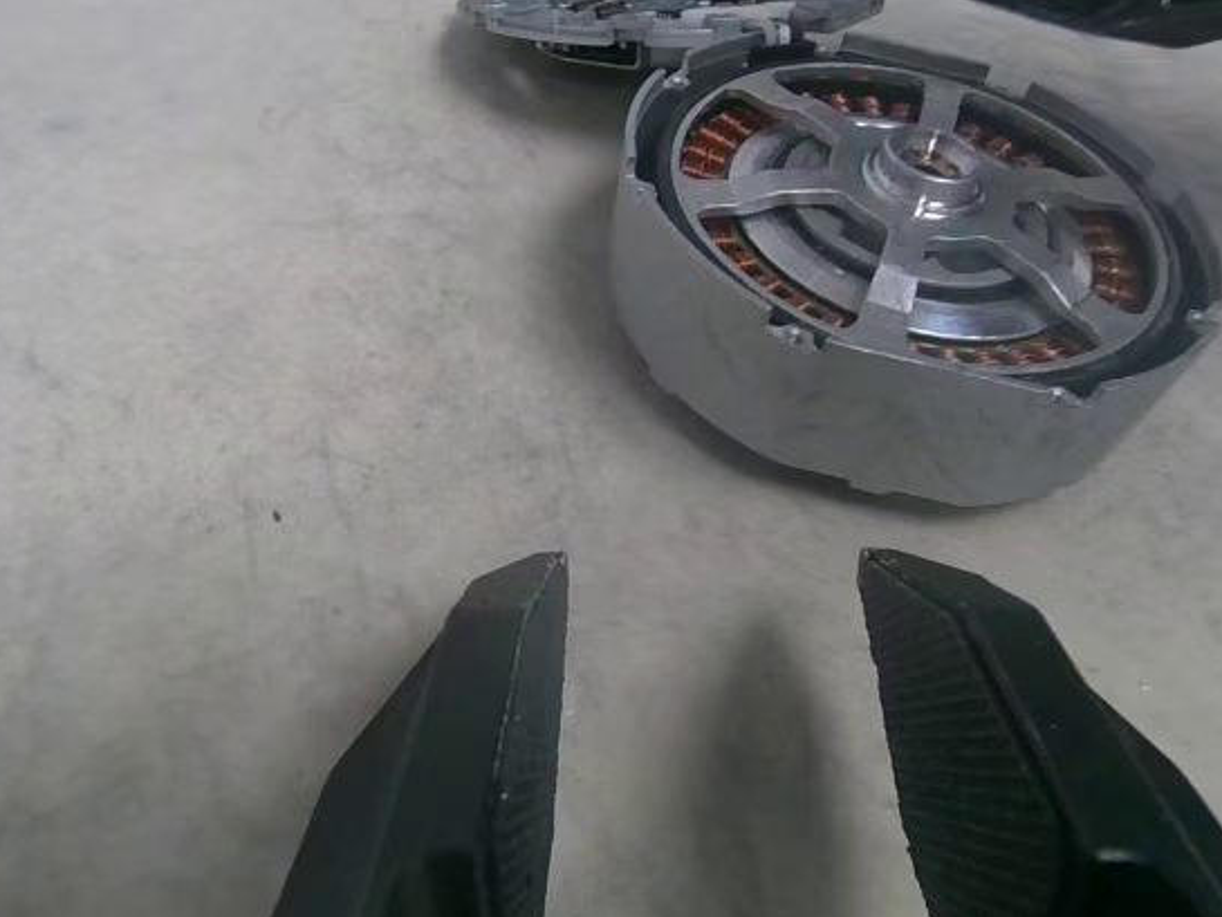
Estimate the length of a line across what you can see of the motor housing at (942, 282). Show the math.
Real size ≈ 7.3 cm
Endpoints: (615, 205), (1209, 345)
Size in pixels = √((1209 - 615)² + (345 - 205)²) = 610 px
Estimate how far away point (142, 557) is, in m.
0.09
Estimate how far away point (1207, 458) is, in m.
0.12
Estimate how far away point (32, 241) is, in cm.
11.9
